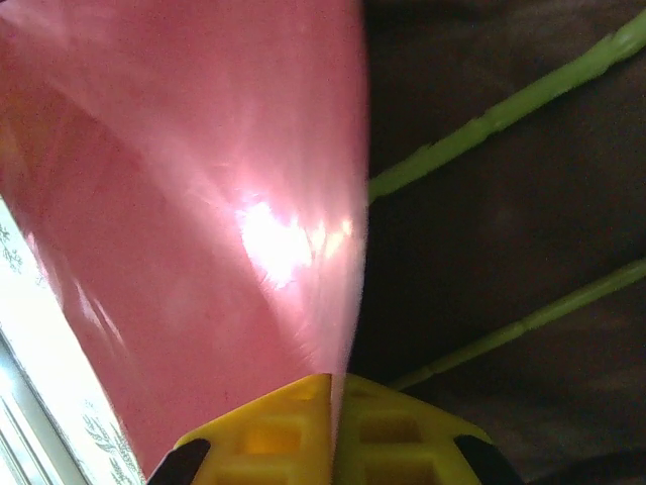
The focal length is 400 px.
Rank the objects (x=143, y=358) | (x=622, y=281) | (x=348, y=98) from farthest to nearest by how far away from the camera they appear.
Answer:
(x=143, y=358)
(x=348, y=98)
(x=622, y=281)

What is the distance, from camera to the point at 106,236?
0.154 metres

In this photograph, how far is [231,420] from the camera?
0.068 meters

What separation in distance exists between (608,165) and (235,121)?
90 mm

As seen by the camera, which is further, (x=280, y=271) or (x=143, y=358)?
(x=143, y=358)

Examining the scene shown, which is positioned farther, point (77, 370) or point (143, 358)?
point (77, 370)

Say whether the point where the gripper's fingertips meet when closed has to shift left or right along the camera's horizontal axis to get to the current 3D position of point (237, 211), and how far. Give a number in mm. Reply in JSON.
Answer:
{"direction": "left", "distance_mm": 28}

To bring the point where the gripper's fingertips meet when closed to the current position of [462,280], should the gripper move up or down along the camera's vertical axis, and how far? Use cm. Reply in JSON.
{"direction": "up", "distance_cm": 2.7}

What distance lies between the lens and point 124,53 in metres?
0.129

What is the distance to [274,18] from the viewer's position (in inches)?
3.94

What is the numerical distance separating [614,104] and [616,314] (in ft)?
0.132

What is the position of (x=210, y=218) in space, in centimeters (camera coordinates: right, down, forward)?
(-3.6, -0.7, 12.4)

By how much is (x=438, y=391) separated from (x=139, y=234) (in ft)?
0.372

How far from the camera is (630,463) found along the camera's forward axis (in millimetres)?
80

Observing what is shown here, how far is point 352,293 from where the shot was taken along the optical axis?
4.15 inches

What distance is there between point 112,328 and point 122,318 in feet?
0.034

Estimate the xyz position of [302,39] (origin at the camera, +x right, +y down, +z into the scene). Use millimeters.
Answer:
(-6, -50, 98)

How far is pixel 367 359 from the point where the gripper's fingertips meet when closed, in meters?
0.018

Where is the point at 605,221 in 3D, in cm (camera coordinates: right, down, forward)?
(5.4, -0.4, 7.5)

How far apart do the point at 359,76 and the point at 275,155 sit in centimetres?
3.1

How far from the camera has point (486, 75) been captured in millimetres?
81

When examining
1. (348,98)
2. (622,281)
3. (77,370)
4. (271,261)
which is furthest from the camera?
(77,370)

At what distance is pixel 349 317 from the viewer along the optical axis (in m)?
0.107

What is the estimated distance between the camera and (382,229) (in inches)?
3.86

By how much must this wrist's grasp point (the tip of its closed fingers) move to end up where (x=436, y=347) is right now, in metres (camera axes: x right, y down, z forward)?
(0.026, -0.010, 0.004)

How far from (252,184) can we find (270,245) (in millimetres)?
18

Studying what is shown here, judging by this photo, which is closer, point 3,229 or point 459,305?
point 459,305
